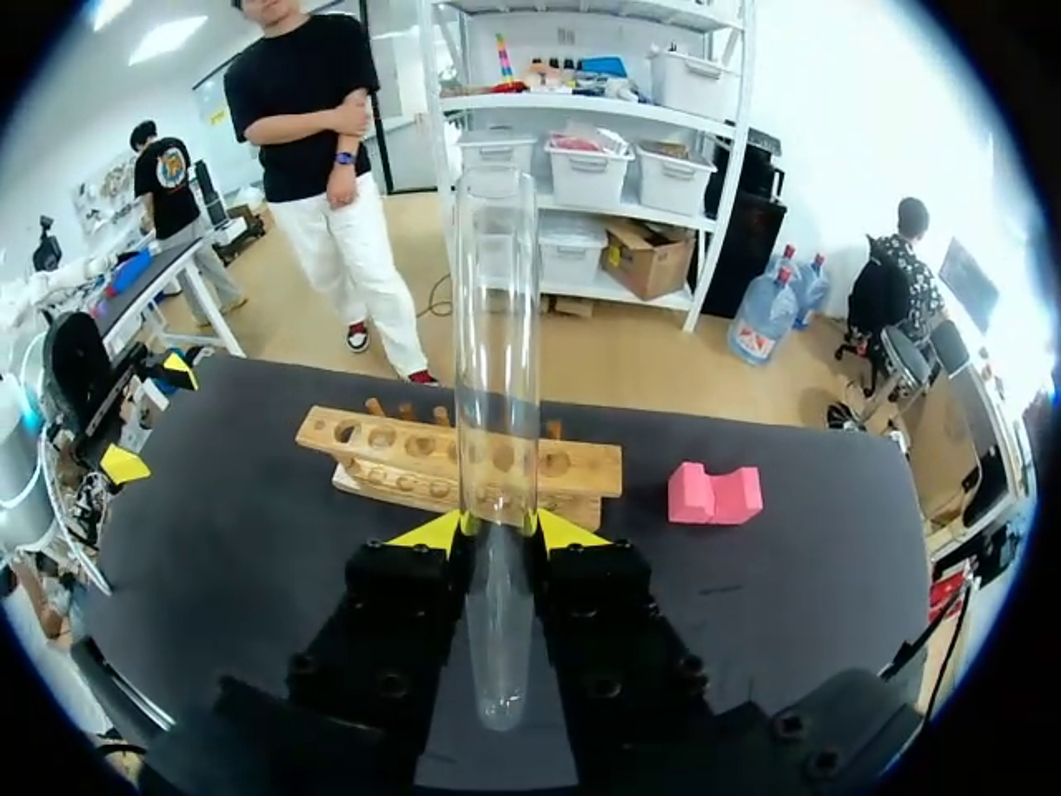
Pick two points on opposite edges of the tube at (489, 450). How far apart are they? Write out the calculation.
Real size ≈ 2.4 cm
Edge pixels: (458, 450), (536, 450)
Size in the image = 536 - 458 = 78 px
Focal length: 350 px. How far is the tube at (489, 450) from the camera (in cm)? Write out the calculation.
Distance = focal length * real size / size in the image = 350 * 2.4 / 78 = 10.8 cm
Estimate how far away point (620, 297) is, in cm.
149.6
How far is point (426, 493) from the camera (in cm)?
28.3
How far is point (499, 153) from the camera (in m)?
1.08
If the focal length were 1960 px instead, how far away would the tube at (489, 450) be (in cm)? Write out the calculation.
Distance = focal length * real size / size in the image = 1960 * 2.4 / 78 = 60.3 cm
